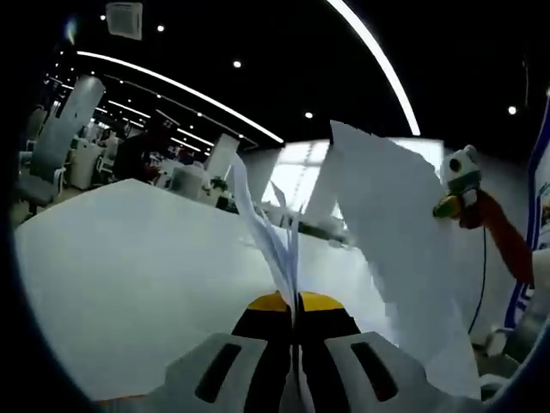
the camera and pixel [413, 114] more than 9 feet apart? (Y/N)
N
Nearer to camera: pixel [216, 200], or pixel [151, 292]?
Pixel [151, 292]
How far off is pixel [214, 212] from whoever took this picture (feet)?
2.6 feet
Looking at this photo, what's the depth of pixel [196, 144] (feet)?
18.8 feet
